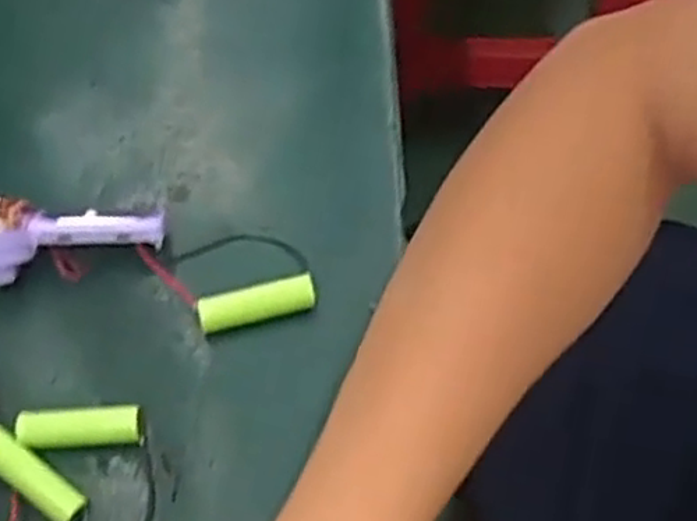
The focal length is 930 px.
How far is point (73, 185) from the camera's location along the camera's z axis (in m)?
0.42

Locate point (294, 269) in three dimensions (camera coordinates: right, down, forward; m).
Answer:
(-0.024, 0.004, 0.402)

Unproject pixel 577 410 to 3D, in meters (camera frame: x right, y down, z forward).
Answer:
(0.133, 0.088, 0.555)

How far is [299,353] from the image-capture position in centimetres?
39.2

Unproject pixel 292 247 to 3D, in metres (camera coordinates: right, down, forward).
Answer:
(-0.025, -0.006, 0.409)

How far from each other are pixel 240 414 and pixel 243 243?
7.7 centimetres

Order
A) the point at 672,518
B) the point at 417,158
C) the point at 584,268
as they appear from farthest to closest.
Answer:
the point at 417,158
the point at 672,518
the point at 584,268

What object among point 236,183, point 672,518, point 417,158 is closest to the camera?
point 236,183

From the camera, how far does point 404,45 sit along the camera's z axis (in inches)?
46.18

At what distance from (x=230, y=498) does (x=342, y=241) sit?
12.1cm

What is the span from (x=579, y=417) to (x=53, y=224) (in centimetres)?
33.0

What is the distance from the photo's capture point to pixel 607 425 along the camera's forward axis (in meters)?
0.55

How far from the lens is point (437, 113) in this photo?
4.051ft

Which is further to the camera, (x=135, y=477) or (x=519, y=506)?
(x=519, y=506)

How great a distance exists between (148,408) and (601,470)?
29.6 cm

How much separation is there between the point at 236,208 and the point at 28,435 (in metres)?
0.14

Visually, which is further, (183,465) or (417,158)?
(417,158)

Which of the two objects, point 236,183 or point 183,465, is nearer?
point 183,465

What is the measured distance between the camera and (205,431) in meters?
0.38

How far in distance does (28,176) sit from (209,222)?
0.09 meters

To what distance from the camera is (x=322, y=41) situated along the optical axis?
466 mm

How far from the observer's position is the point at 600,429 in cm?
55.3

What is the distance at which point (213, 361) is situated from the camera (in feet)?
1.27
